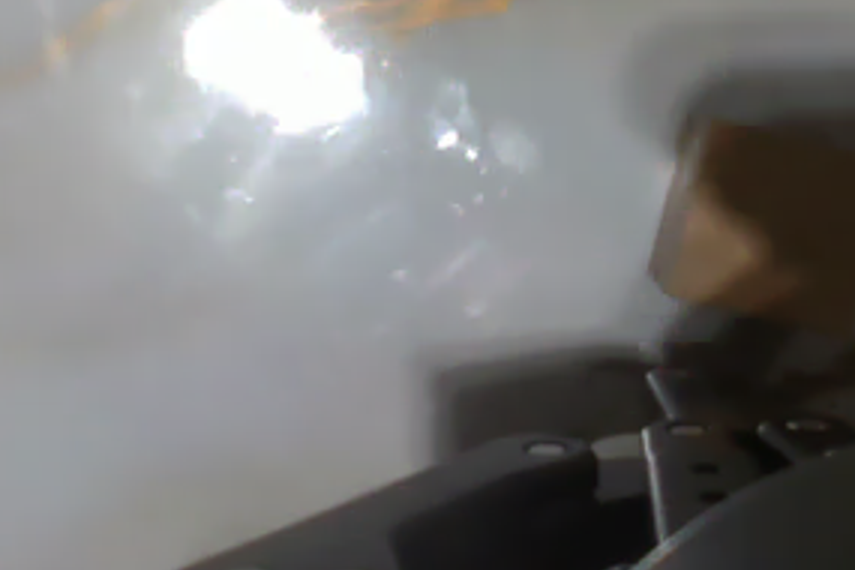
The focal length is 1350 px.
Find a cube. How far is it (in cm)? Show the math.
Position in the image: (778, 199)
Edges: (749, 314), (794, 133)
Size in the image = √((794 - 749)² + (314 - 133)²) = 187 px
True size ≈ 3.0 cm
Distance from the camera = focal length × true size / size in the image = 1350 × 3.0 / 187 = 21.7 cm
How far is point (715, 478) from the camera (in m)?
0.133
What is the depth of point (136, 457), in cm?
25.0
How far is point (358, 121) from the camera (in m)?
0.251
